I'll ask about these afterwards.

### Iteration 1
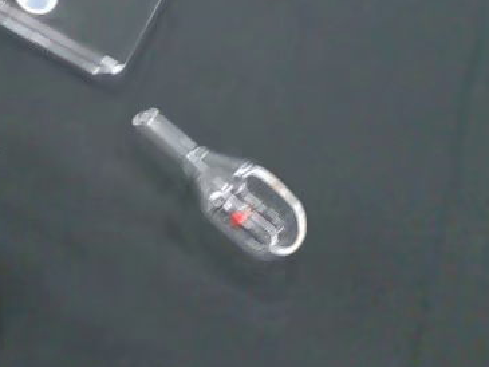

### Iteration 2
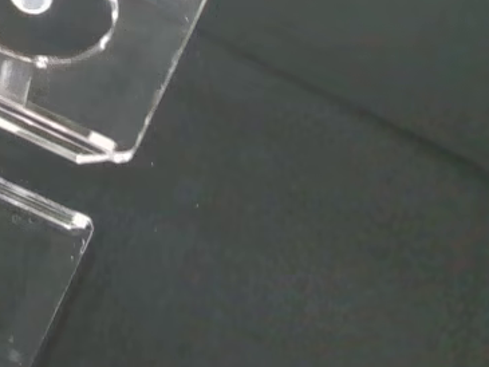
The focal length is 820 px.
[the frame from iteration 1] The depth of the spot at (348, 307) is 43.5cm.
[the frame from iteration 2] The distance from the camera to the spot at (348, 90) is 52.0cm.
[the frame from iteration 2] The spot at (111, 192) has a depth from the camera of 41.9cm.
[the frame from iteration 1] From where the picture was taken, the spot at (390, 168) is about 49.5cm away.
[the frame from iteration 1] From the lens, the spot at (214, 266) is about 41.1cm away.
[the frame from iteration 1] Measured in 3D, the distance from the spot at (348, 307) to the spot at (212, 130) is 12.0cm.
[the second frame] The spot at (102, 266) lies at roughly 39.7cm from the camera.
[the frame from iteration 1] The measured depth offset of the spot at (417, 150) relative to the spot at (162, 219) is 10.0cm.
